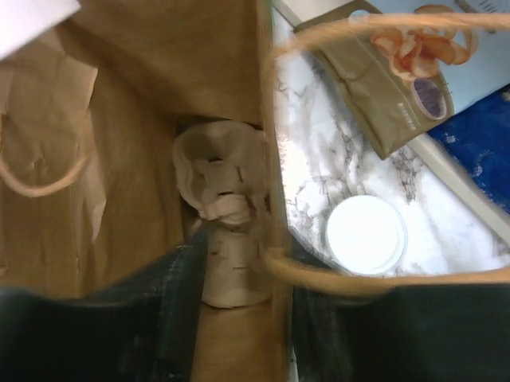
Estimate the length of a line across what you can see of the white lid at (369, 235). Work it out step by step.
Real size ≈ 9.2 cm
Edge pixels: (326, 235), (406, 235)
Size in pixels = 406 - 326 = 80 px
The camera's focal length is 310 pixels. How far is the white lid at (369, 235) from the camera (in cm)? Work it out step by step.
Depth = focal length · real size / size in pixels = 310 · 9.2 / 80 = 35.6 cm
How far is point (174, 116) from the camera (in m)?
0.331
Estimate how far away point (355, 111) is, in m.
0.354
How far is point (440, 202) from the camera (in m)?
0.390
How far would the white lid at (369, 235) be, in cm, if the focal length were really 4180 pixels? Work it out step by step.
Depth = focal length · real size / size in pixels = 4180 · 9.2 / 80 = 480.7 cm
